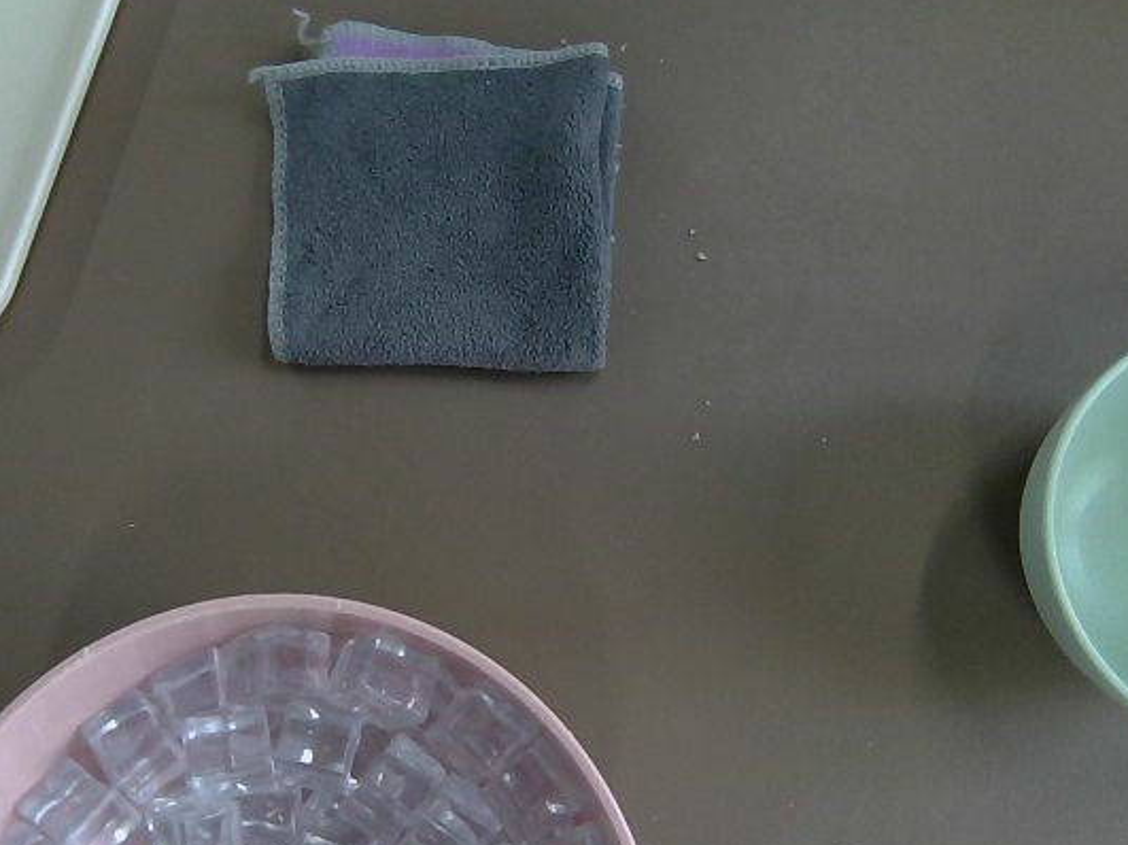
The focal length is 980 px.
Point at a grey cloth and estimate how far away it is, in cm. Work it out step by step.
Position in the image: (440, 215)
Edges: (273, 192), (615, 202)
Size in the image = √((615 − 273)² + (202 − 192)²) = 342 px
True size ≈ 12.8 cm
Depth = focal length × true size / size in the image = 980 × 12.8 / 342 = 36.7 cm
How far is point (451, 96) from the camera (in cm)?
36.8
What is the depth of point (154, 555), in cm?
36.1
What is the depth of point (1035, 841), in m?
0.342
